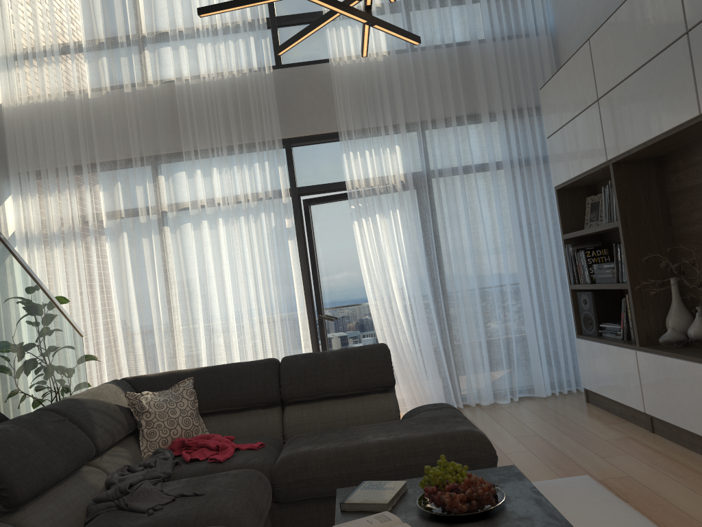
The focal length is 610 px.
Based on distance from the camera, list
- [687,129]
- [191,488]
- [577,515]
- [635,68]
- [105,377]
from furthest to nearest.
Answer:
[105,377] > [635,68] > [687,129] > [577,515] > [191,488]

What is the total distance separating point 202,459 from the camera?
2.82 meters

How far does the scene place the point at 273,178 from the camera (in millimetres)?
5087

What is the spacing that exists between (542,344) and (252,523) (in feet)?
11.6

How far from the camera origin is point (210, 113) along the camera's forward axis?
514cm

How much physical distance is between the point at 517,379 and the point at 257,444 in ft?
9.53

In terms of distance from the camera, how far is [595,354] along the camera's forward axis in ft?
14.4

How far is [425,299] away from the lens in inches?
199

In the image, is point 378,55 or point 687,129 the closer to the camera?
point 687,129

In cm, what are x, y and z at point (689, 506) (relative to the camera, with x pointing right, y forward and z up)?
(145, 260, -104)

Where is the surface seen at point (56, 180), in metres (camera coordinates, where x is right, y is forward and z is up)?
(-2.47, 5.09, 0.69)

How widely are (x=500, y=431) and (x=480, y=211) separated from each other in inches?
72.3

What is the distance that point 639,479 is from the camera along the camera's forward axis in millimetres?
2974

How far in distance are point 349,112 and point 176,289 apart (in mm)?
2061

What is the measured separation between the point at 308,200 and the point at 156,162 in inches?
53.2

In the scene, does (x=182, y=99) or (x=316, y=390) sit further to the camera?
(x=182, y=99)

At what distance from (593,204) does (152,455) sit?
3599 millimetres

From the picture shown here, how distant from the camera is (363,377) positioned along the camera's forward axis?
3.40 metres

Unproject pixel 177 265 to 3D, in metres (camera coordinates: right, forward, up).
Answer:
(-1.44, 5.05, -0.02)

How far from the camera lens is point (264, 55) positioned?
5164 mm

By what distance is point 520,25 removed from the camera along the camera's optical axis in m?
5.19

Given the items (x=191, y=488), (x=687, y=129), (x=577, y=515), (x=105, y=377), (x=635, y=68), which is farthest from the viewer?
(x=105, y=377)

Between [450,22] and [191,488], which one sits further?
[450,22]
